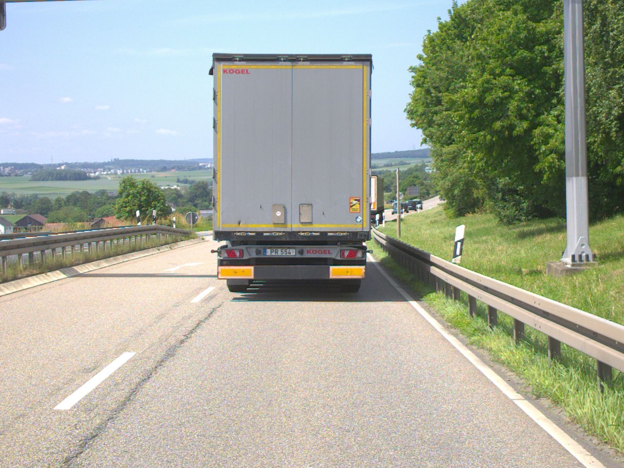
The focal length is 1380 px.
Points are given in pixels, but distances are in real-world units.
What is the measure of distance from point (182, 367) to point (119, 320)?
18.8ft

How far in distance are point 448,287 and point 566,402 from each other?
12.1 meters

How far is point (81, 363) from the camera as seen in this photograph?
1372 centimetres

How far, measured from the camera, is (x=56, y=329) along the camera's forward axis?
17.4 m

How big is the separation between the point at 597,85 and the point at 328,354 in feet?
60.9

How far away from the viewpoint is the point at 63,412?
10.4 metres

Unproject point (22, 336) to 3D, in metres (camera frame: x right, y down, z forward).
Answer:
(-3.49, 1.22, 16.66)

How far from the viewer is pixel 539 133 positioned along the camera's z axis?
45.3m

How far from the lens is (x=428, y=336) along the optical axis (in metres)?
16.7

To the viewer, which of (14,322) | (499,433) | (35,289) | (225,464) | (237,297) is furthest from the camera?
(35,289)

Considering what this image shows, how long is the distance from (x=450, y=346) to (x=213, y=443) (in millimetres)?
6834

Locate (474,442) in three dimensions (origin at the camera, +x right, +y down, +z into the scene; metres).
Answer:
(1.08, 1.38, 9.20)

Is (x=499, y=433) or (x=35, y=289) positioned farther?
(x=35, y=289)

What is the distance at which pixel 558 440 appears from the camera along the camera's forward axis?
30.2 feet

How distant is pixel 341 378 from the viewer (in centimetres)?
1257

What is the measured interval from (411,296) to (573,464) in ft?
52.0

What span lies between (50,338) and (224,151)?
5.76 m

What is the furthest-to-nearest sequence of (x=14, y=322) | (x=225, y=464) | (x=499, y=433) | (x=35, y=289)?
(x=35, y=289), (x=14, y=322), (x=499, y=433), (x=225, y=464)

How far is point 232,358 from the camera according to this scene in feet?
46.6

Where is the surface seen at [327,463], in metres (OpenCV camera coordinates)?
(0.09, 1.39, 8.44)

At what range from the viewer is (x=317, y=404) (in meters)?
10.9

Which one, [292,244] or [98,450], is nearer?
[98,450]

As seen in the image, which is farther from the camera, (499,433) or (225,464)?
(499,433)
